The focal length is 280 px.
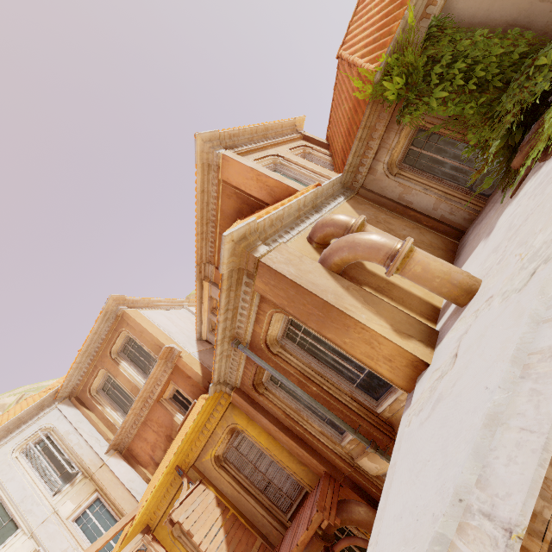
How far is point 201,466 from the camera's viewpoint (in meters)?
9.28

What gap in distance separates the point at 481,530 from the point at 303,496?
840 centimetres

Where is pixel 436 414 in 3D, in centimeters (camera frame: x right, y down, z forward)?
(176, 151, 301)

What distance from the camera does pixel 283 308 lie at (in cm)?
538

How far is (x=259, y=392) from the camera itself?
8320mm

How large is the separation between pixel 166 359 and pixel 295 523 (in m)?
7.89

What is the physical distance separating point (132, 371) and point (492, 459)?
14.5 m

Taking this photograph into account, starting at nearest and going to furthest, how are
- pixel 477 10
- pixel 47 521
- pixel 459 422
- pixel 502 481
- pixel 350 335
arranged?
1. pixel 502 481
2. pixel 459 422
3. pixel 350 335
4. pixel 477 10
5. pixel 47 521

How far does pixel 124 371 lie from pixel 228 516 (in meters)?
7.95

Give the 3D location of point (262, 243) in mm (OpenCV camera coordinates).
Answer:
(-276, -667, 5695)

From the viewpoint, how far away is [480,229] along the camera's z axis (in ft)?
20.0

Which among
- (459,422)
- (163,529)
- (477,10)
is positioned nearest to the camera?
(459,422)

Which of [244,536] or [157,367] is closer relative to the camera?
[244,536]

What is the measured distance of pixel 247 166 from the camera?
813 cm

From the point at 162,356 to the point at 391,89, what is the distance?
12.4m

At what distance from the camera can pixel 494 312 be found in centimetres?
313

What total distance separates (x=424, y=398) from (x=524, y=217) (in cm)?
297

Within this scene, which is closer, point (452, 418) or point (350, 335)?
point (452, 418)

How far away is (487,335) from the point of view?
2965 mm

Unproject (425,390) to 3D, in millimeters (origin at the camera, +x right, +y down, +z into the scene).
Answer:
(2012, 1537, 3711)

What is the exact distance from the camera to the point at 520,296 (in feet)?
9.20

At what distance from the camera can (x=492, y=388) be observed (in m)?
2.34

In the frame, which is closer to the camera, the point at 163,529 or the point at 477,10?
the point at 477,10
